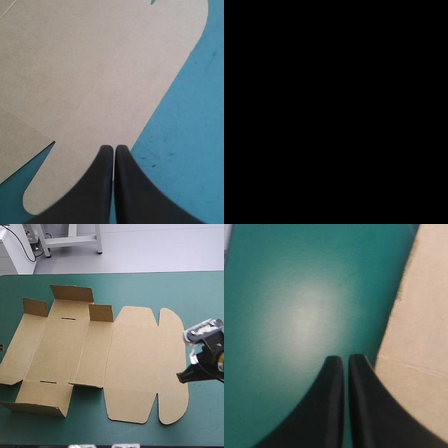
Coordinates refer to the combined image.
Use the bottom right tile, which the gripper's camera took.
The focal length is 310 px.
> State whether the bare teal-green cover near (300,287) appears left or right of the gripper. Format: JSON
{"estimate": "left"}
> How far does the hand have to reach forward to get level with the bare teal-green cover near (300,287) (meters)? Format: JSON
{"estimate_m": 0.159}
